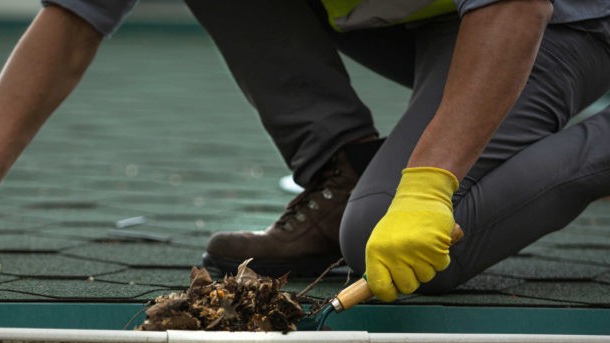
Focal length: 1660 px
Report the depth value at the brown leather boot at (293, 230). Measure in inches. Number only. 92
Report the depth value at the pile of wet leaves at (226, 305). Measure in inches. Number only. 73
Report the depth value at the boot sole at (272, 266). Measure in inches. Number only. 91
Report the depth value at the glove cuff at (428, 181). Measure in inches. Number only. 78
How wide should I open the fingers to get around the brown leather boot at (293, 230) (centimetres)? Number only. 10
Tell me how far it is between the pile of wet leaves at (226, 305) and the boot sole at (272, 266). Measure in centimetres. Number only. 47
